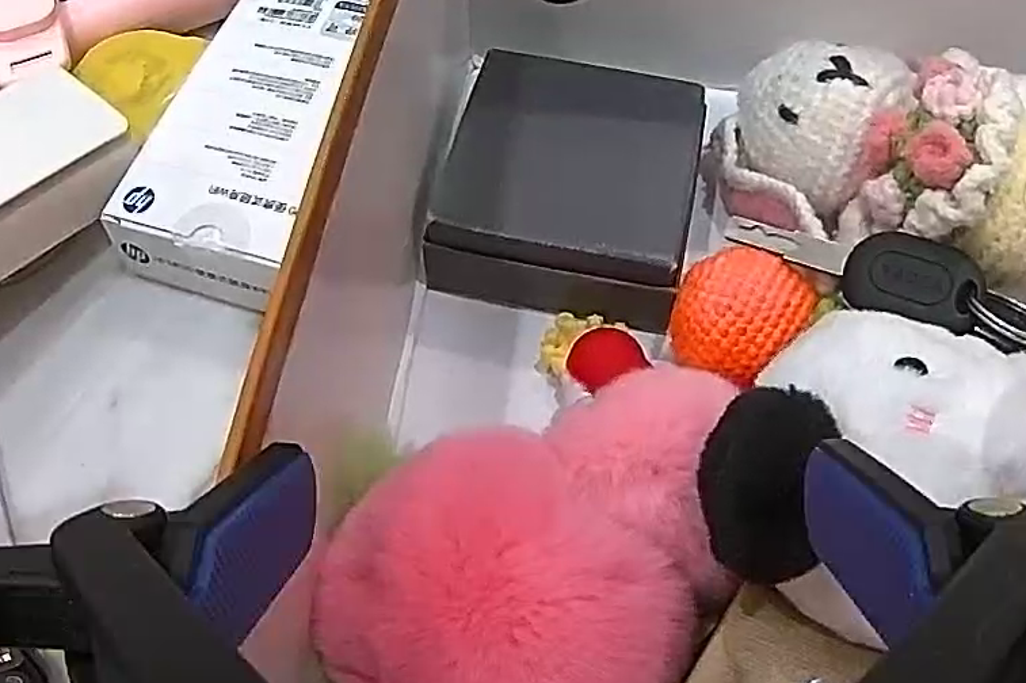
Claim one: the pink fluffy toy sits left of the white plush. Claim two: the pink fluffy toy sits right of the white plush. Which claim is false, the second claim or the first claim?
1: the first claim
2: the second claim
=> 2
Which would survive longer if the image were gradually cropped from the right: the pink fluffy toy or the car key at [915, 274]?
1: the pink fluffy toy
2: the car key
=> 1
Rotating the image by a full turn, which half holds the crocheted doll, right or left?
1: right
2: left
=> 1
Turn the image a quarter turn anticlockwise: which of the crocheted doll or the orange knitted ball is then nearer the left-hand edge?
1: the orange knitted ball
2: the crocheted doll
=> 2
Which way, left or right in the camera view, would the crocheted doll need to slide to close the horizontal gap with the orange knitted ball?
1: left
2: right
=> 1
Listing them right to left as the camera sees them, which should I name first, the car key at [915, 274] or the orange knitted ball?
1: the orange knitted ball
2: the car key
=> 2
